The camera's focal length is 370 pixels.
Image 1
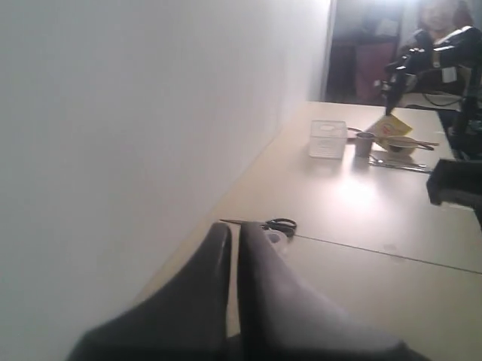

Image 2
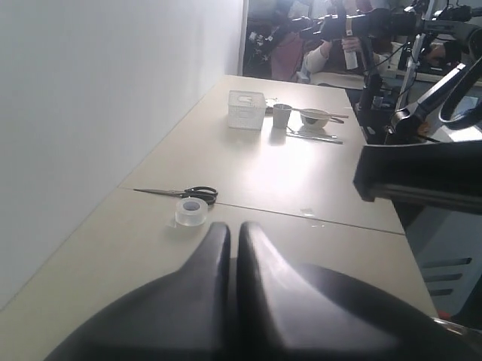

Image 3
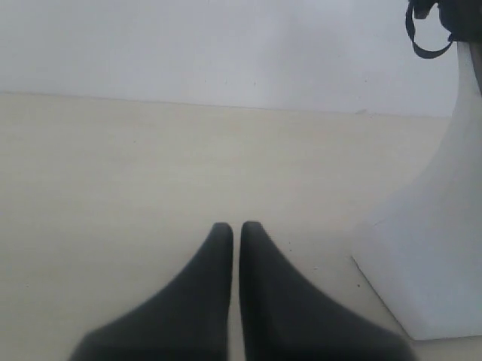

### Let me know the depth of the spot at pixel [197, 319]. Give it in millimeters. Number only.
62

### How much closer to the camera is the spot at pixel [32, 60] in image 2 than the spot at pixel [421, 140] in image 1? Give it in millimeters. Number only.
922

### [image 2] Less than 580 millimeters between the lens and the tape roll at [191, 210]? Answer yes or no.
No

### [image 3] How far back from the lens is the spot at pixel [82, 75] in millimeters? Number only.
600

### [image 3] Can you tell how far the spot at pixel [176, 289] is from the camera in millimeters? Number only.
75

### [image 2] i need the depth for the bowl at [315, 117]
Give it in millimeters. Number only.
1306

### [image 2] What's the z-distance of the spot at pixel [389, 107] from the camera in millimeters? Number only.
1499

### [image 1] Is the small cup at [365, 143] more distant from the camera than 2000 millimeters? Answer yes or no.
No

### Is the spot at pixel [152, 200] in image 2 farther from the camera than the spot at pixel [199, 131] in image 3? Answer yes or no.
Yes

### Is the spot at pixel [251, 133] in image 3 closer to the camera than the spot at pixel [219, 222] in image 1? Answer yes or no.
Yes

